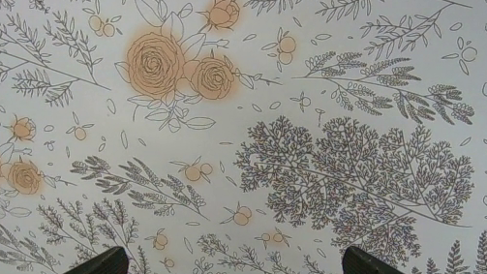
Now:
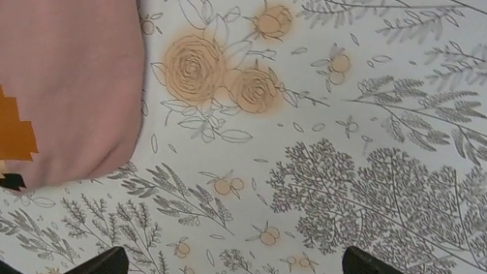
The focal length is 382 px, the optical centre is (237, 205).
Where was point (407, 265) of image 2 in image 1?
[372, 227]
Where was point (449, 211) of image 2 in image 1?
[402, 169]
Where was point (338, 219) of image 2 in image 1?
[304, 190]
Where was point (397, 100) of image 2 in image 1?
[341, 72]
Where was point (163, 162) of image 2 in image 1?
[134, 156]
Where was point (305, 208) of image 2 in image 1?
[272, 184]
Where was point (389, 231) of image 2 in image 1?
[352, 196]
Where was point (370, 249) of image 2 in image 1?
[337, 216]
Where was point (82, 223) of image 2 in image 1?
[60, 228]
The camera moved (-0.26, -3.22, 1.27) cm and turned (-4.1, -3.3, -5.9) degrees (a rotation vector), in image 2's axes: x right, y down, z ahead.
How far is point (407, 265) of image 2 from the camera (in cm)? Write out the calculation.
Match in image 1: (372, 227)
Lens distortion: small
With the camera's turn undone = (372, 227) rotated by (4.1, 3.3, 5.9) degrees = (395, 215)
Disparity in y = 215 - 265 = -50 px
Pixels from centre = 215 - 205 = 10 px
Depth = (focal length * move down - pixels from centre * move ahead) / disparity = (382 * (-3.22) - 10 * 1.27) / (-50) = (-1230.04 - 12.7) / (-50) = -1242.74 / (-50) = 24.9 cm
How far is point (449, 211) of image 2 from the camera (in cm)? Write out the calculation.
Match in image 1: (402, 169)
Lens distortion: small
With the camera's turn undone = (402, 169) rotated by (4.1, 3.3, 5.9) degrees = (435, 159)
Disparity in y = 159 - 211 = -52 px
Pixels from centre = 159 - 205 = -46 px
Depth = (focal length * move down - pixels from centre * move ahead) / disparity = (382 * (-3.22) - (-46) * 1.27) / (-52) = (-1230.04 - (-58.42)) / (-52) = -1171.62 / (-52) = 22.5 cm
